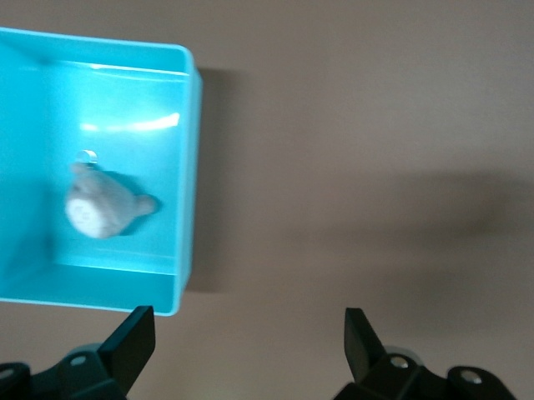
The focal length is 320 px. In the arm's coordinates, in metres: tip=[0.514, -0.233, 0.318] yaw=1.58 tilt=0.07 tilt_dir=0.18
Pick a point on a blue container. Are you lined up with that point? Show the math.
Blue container: at (115, 99)
Going straight down, the gripper lands at: (260, 211)
Error right in the picture ≈ -0.200 m
Error up in the picture ≈ 0.167 m
Picture right, in the arm's axes = (cos(yaw), sin(yaw)) = (cos(1.58), sin(1.58)) = (-0.009, 1.000)
Picture up, in the arm's axes = (-sin(yaw), cos(yaw)) = (-1.000, -0.009)
Move = error right · picture right + error up · picture up = -0.200 · (-0.009, 1.000) + 0.167 · (-1.000, -0.009) = (-0.165, -0.202) m
New position = tip + move = (0.514, -0.233) + (-0.165, -0.202) = (0.349, -0.435) m
Distance to move = √((-0.165)² + (-0.202)²) = 0.261 m
Lined up (within 0.02 m)? 0.261 ≥ 0.02, so no
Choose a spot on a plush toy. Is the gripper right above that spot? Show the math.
Plush toy: at (101, 207)
Going straight down, the gripper lands at: (260, 211)
Error right in the picture ≈ -0.201 m
Error up in the picture ≈ 0.023 m
Picture right, in the arm's axes = (cos(yaw), sin(yaw)) = (cos(1.58), sin(1.58)) = (-0.009, 1.000)
Picture up, in the arm's axes = (-sin(yaw), cos(yaw)) = (-1.000, -0.009)
Move = error right · picture right + error up · picture up = -0.201 · (-0.009, 1.000) + 0.023 · (-1.000, -0.009) = (-0.021, -0.201) m
New position = tip + move = (0.514, -0.233) + (-0.021, -0.201) = (0.493, -0.434) m
Distance to move = √((-0.021)² + (-0.201)²) = 0.202 m
Lined up (within 0.02 m)? 0.202 ≥ 0.02, so no
